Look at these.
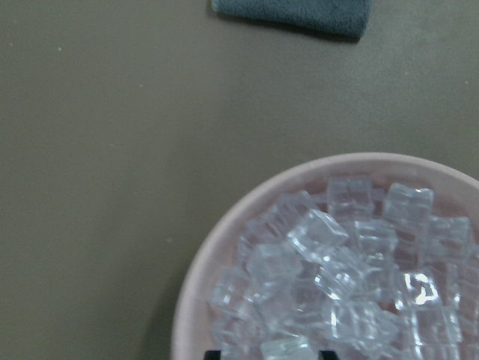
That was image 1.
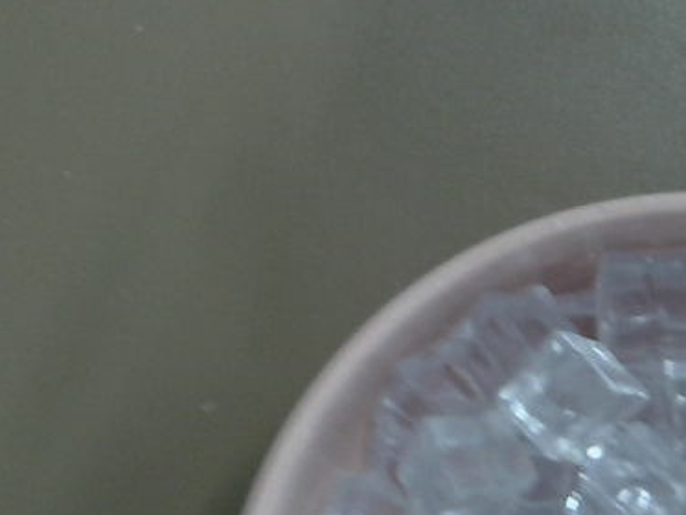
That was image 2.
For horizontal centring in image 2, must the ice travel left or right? left
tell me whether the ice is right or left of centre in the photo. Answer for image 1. right
